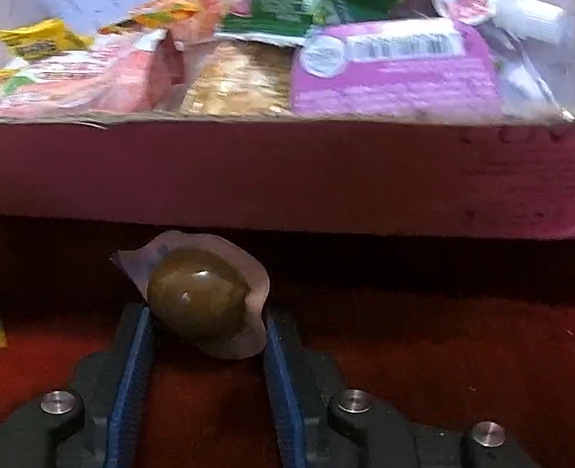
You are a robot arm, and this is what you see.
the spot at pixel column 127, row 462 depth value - 77 millimeters
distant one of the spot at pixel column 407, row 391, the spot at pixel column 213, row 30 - The spot at pixel column 213, row 30
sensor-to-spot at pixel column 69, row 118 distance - 99 millimeters
